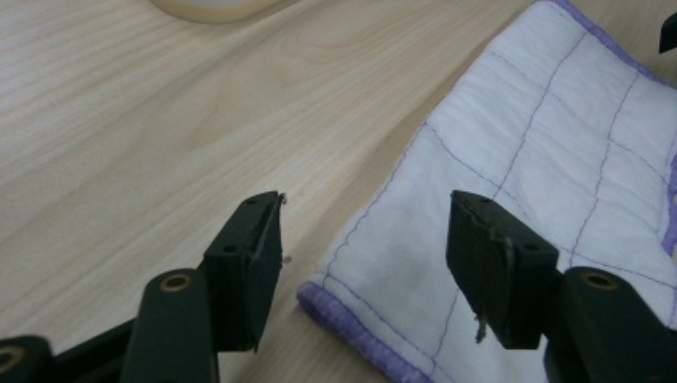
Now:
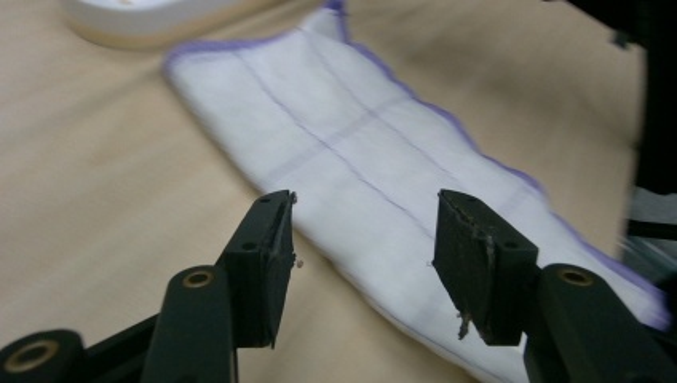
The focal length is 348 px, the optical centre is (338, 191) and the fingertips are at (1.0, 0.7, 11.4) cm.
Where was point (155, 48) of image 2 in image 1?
[239, 19]
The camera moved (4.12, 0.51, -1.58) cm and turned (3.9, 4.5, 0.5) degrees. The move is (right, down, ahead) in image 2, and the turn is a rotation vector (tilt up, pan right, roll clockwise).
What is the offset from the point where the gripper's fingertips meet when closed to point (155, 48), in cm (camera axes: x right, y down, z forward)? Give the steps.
Same point in image 1: (239, 19)
Lens distortion: small
Corrected for the turn = (239, 19) rotated by (-3.9, -4.5, -0.5) degrees = (211, 45)
Disparity in x = 211 - 155 = 56 px
Pixels from centre = 211 - 338 = -127 px
Depth = (focal length · move right - pixels from centre · move ahead) / disparity = (348 · 4.12 - (-127) · (-1.58)) / 56 = (1433.76 - 200.66) / 56 = 1233.1 / 56 = 22.0 cm
Right of the camera ≈ -11.7 cm
Down from the camera ≈ -9.2 cm
From the fingertips = (right, down, depth) - fingertips = (-11.7, -9.2, 22.0) - (1.0, 0.7, 11.4) = (-12.7, -9.9, 10.6) cm
Would the fingertips close on that exact spot? no
